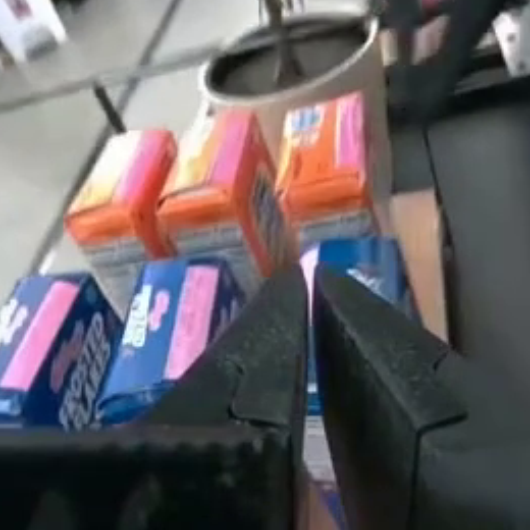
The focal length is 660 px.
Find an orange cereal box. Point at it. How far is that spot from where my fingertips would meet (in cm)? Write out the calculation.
Where the fingertips would meet: at (309, 292), depth ≈ 11.0 cm
Orange cereal box: at (327, 194), depth ≈ 29.2 cm
Forward = object depth − fingertip depth = 29.2 − 11.0 = 18.2 cm
Right of the fingertips ≈ 2.5 cm
Down from the fingertips ≈ -1.1 cm
Straight-line distance = √(forward² + right² + down²) = √(18.2² + 2.5² + (-1.1)²) = 18.4 cm
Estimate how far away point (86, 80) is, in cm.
328.4
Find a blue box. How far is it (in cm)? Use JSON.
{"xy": [367, 255], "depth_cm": 23.9}
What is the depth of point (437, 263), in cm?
39.5
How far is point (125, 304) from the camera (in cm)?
37.1
